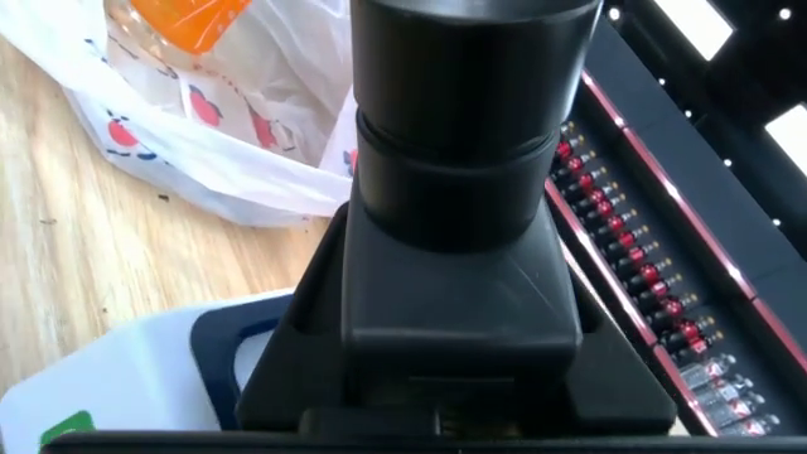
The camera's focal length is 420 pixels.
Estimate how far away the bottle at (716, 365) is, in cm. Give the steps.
Actual span: about 20.4 cm
Edge pixels: (684, 380), (734, 357)
Span in pixels = sqrt((734 - 684)^2 + (380 - 357)^2) = 55 px
Distance from the camera = focal length * actual span / span in pixels = 420 * 20.4 / 55 = 155.8 cm
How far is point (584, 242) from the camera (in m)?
1.823
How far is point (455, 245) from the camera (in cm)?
7.4
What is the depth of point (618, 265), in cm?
177.1
